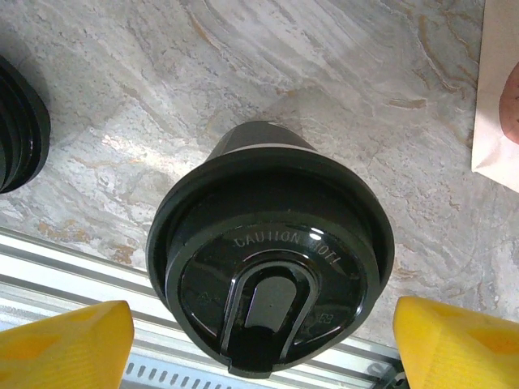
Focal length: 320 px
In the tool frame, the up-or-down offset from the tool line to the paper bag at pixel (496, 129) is 28mm up.
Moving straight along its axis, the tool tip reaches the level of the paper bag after 115mm.
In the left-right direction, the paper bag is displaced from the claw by 139mm to the right.
